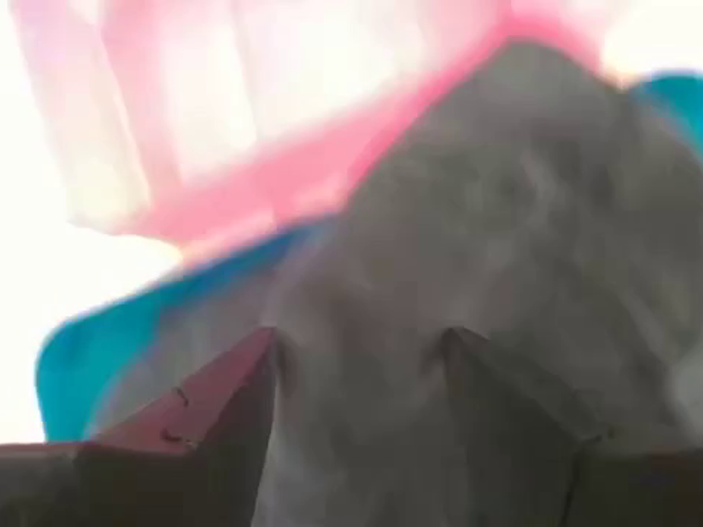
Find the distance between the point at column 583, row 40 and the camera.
22.2 cm
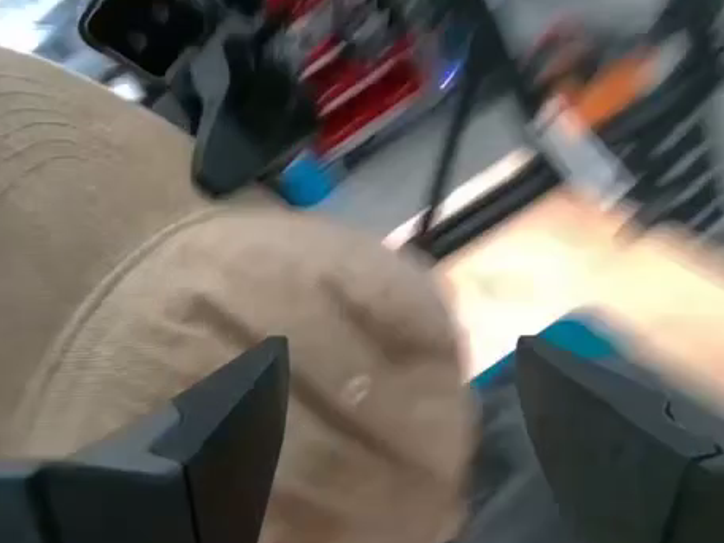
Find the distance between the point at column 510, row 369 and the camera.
40.6 cm
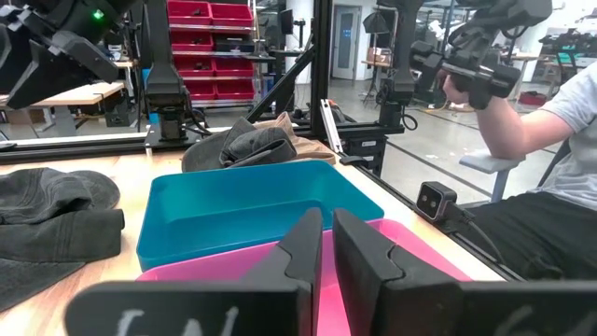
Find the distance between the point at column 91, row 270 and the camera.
35.3 cm
